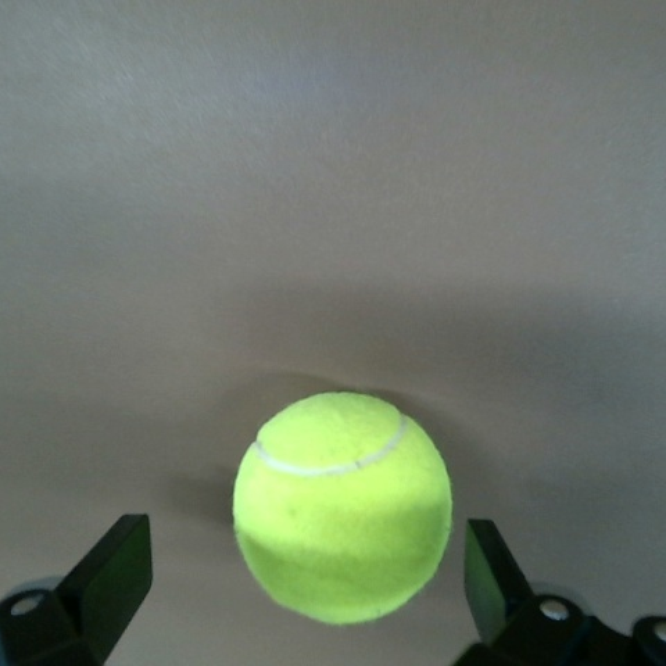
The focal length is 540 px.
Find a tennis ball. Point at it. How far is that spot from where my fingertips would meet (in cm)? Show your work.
Where the fingertips would meet: at (312, 530), depth ~ 16.4 cm
Tennis ball: at (342, 491), depth ~ 14.5 cm
Ahead = object depth - fingertip depth = 14.5 - 16.4 = -1.9 cm
Right of the fingertips ~ 0.9 cm
Down from the fingertips ~ -1.7 cm
Straight-line distance = sqrt(ahead**2 + right**2 + down**2) = sqrt((-1.9)**2 + 0.9**2 + (-1.7)**2) = 2.7 cm
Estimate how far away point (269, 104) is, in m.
0.178
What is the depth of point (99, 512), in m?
0.207
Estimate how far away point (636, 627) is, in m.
0.098
